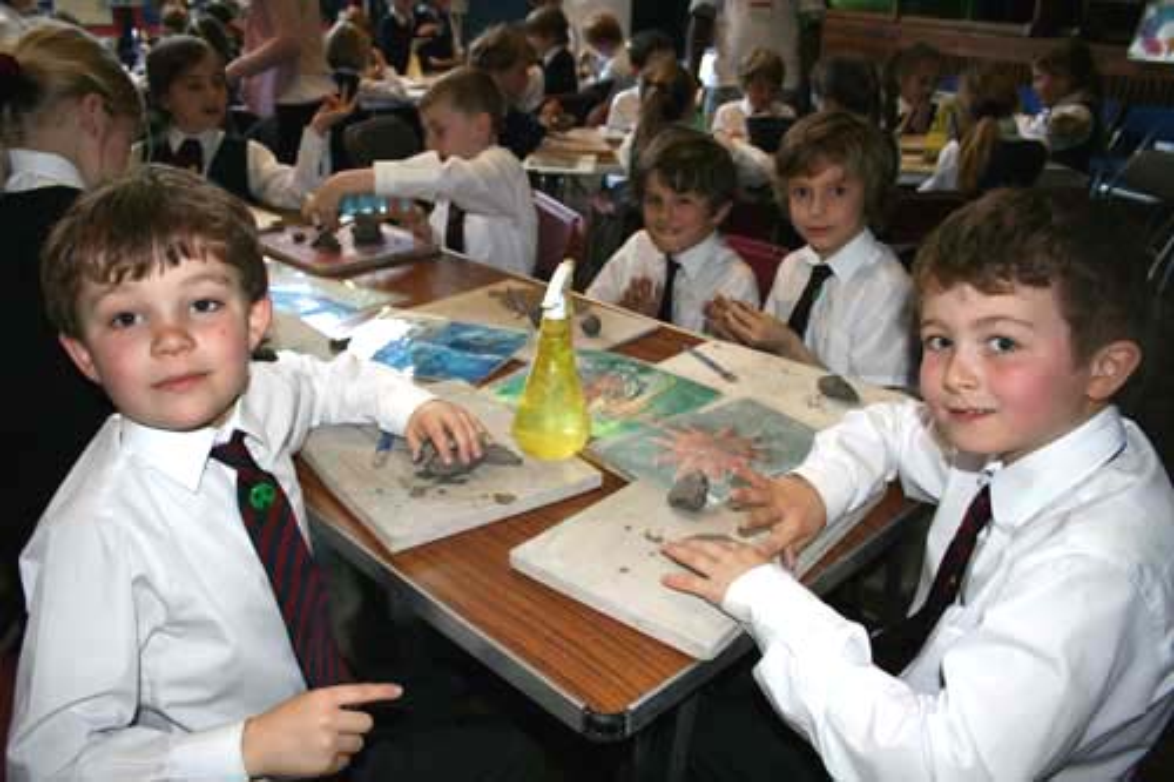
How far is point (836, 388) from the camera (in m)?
1.512
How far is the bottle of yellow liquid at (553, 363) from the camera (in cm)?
126.2
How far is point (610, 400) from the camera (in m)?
1.502
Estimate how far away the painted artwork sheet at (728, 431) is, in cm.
132.2
